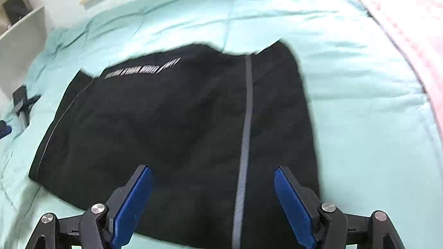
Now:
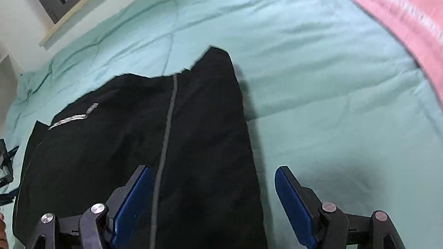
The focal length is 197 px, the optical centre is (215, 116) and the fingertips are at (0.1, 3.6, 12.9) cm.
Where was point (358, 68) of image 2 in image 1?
[382, 83]
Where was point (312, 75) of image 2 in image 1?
[347, 80]
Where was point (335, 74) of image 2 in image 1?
[364, 83]
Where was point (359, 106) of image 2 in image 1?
[378, 107]
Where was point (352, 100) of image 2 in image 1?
[374, 103]
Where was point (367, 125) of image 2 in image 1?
[383, 122]
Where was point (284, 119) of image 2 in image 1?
[327, 105]
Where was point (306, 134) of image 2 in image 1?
[342, 118]
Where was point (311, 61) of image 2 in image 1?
[347, 70]
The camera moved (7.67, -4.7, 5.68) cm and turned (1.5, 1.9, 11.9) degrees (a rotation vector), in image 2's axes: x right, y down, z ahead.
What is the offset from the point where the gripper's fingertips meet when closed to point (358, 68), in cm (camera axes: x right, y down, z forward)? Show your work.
Same point in image 1: (382, 83)
Lens distortion: too large to triangulate
Depth ≈ 21.0 cm
Right of the camera ≈ 19.6 cm
Down from the camera ≈ -6.6 cm
Offset = (right, down, depth) − fingertips = (19.6, -6.6, 21.0) − (0.1, 3.6, 12.9) = (19.5, -10.2, 8.1) cm
Between the fingers? no
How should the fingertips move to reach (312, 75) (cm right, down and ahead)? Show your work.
Same point in image 1: (347, 80)
Lens distortion: too large to triangulate
Depth ≈ 23.6 cm
Right of the camera ≈ 12.9 cm
Down from the camera ≈ -5.5 cm
Offset = (right, down, depth) − fingertips = (12.9, -5.5, 23.6) − (0.1, 3.6, 12.9) = (12.8, -9.1, 10.7) cm
Between the fingers? no
